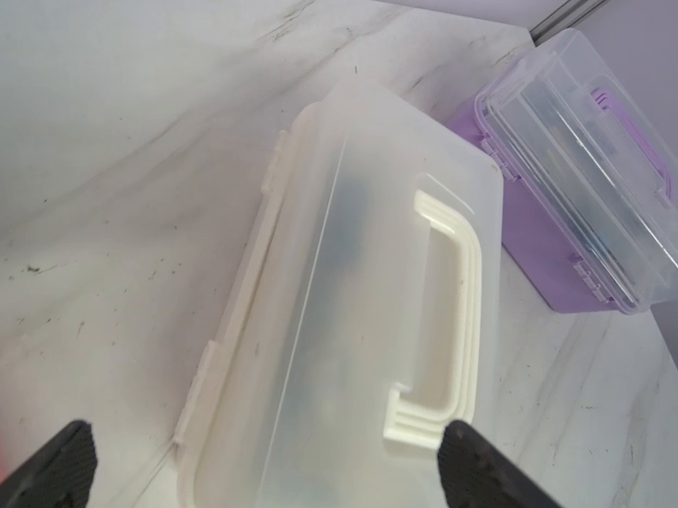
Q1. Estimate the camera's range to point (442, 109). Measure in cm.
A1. 49.4

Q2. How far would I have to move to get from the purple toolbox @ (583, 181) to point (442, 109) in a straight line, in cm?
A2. 17.3

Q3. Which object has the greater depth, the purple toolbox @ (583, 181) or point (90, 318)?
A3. purple toolbox @ (583, 181)

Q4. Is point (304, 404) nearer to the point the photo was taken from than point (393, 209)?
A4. yes

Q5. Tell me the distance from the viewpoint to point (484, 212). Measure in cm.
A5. 27.9

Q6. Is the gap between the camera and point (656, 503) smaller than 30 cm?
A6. no

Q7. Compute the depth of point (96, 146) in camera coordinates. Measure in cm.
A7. 25.4

